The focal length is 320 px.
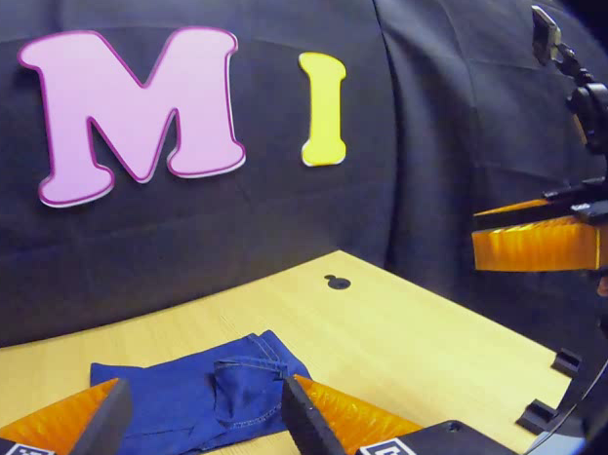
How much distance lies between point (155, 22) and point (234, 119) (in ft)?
0.84

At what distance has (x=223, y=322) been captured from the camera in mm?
586

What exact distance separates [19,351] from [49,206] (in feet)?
1.21

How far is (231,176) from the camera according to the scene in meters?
0.58

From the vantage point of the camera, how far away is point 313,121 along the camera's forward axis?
686mm

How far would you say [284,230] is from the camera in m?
0.73

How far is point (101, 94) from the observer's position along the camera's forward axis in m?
0.36

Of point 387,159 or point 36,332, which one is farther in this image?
point 387,159

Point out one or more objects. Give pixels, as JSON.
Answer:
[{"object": "blue jeans", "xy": [204, 398]}, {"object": "wooden table", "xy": [420, 344]}]

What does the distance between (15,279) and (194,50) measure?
1.817 ft

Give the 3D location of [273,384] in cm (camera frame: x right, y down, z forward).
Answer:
(-2.8, 25.6, 40.1)

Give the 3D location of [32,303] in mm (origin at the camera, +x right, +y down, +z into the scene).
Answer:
(-457, 152, 372)

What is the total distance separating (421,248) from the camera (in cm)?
103.9

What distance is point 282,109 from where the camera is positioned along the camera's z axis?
61.9 centimetres

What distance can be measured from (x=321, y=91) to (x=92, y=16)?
521 millimetres

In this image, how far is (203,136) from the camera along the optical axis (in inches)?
19.95

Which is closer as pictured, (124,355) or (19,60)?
(19,60)
